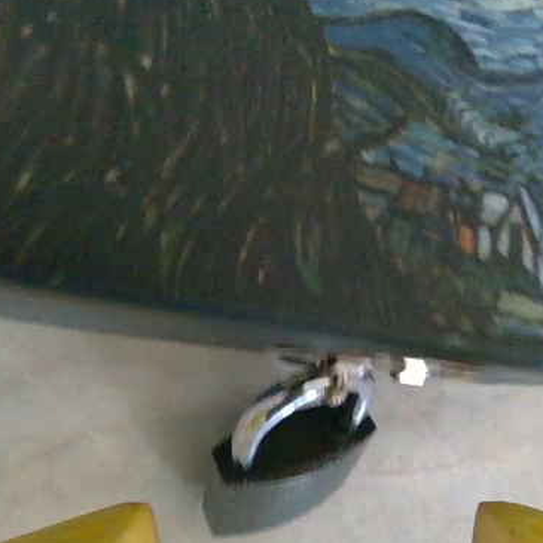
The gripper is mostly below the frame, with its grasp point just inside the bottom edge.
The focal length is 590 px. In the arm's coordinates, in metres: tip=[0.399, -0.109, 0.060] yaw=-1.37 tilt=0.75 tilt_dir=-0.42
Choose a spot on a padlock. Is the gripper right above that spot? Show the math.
Padlock: at (289, 461)
Where the gripper would land: (268, 515)
Gap right in the picture ≈ 0.001 m
Gap up in the picture ≈ 0.010 m
Picture right, in the arm's axes = (cos(yaw), sin(yaw)) = (cos(-1.37), sin(-1.37)) = (0.199, -0.980)
Picture up, in the arm's axes = (-sin(yaw), cos(yaw)) = (0.980, 0.199)
Move = gap right × picture right + gap up × picture up = 0.001 × (0.199, -0.980) + 0.010 × (0.980, 0.199) = (0.010, 0.001) m
Goal = tip + move = (0.399, -0.109) + (0.010, 0.001) = (0.409, -0.108) m
Distance to move = √(0.010² + 0.001²) = 0.010 m
Lined up (within 0.02 m)? 0.010 < 0.02, so yes
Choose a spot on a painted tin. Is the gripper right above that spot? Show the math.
Painted tin: at (438, 149)
Where the gripper would land: (268, 515)
Gap right in the picture ≈ -0.003 m
Gap up in the picture ≈ 0.050 m
Picture right, in the arm's axes = (cos(yaw), sin(yaw)) = (cos(-1.37), sin(-1.37)) = (0.199, -0.980)
Picture up, in the arm's axes = (-sin(yaw), cos(yaw)) = (0.980, 0.199)
Move = gap right × picture right + gap up × picture up = -0.003 × (0.199, -0.980) + 0.050 × (0.980, 0.199) = (0.048, 0.013) m
Goal = tip + move = (0.399, -0.109) + (0.048, 0.013) = (0.447, -0.096) m
Distance to move = √(0.048² + 0.013²) = 0.050 m
Lined up (within 0.02 m)? 0.050 ≥ 0.02, so no
